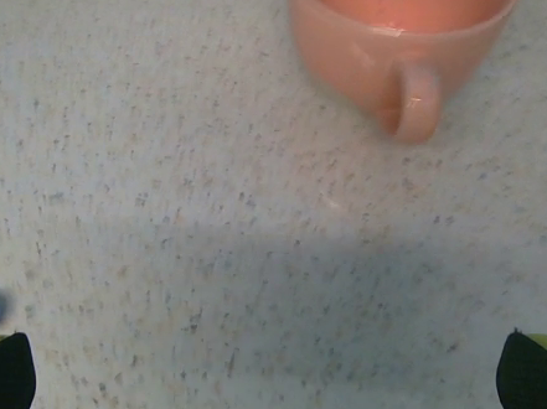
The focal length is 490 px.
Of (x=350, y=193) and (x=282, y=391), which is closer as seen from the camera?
(x=282, y=391)

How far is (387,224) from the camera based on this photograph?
0.246 meters

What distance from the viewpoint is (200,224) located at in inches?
9.55

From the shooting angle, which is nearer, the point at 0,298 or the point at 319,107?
the point at 0,298

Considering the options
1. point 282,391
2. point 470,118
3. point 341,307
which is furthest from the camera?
point 470,118

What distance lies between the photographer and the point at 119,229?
240mm

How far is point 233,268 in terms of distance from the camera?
9.06 inches

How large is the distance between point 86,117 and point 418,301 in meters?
0.208

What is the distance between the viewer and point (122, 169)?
0.260 meters

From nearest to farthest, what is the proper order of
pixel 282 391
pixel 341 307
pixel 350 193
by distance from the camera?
pixel 282 391 < pixel 341 307 < pixel 350 193

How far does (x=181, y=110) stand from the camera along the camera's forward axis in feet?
0.936

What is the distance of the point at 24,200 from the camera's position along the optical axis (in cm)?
24.7

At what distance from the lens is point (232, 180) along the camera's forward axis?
0.258 m

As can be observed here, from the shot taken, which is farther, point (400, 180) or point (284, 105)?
point (284, 105)

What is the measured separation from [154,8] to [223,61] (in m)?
0.079

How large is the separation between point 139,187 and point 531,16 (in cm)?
30.1

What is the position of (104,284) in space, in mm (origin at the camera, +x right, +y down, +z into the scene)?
(-78, 37, 224)

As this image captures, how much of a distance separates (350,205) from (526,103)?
0.453 feet

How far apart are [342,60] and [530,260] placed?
0.433 feet

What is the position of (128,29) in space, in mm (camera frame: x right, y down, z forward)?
(-101, -122, 328)

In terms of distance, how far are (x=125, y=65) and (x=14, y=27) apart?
0.310 ft

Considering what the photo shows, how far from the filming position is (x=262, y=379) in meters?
0.203

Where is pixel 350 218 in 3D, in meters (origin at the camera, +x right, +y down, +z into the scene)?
(0.039, 0.007, 0.247)
